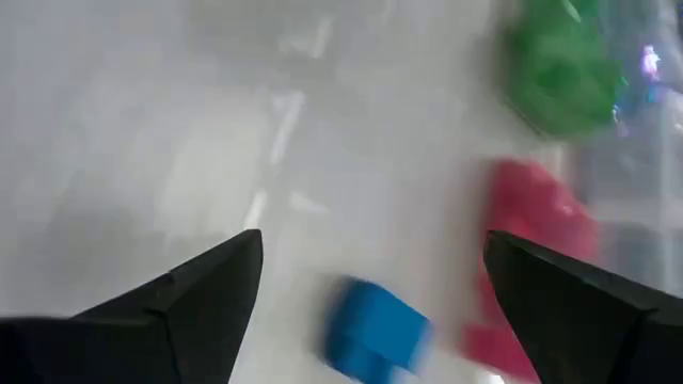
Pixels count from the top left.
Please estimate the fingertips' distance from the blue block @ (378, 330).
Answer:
About 5.3 in
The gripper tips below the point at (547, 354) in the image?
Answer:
No
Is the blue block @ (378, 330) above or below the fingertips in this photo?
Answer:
Below
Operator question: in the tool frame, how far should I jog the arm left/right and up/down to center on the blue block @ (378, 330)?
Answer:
Right by 0.6 in, down by 4.2 in
